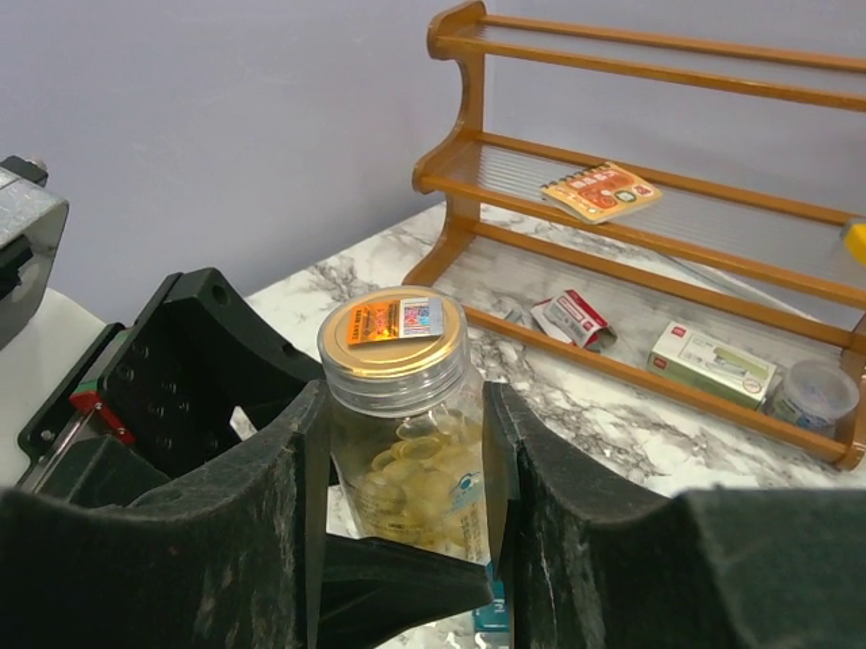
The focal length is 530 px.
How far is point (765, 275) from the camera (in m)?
0.45
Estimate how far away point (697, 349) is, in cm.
55.0
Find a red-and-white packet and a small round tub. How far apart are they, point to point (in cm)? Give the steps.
Red-and-white packet: pixel (575, 317), depth ~ 58.9 cm
Small round tub: pixel (812, 392), depth ~ 49.0 cm
Gap across the image ~ 20.9 cm
Depth gap = 58.9 - 49.0 = 9.9 cm
Straight-line distance = sqrt(gap across the image**2 + depth gap**2) = sqrt(20.9**2 + 9.9**2) = 23.1 cm
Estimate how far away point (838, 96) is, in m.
0.39
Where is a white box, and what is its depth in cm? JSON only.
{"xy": [709, 363], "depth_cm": 53.7}
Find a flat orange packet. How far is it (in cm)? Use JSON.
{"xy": [602, 191], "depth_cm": 53.7}
